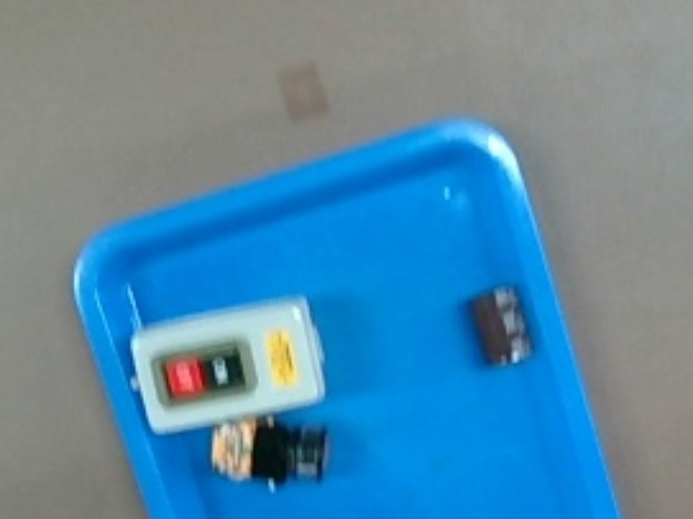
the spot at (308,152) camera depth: 23 inches
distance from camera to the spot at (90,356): 24 inches
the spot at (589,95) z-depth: 23 inches
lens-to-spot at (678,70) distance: 23 inches
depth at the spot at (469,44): 23 inches
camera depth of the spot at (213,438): 23 inches
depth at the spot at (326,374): 24 inches
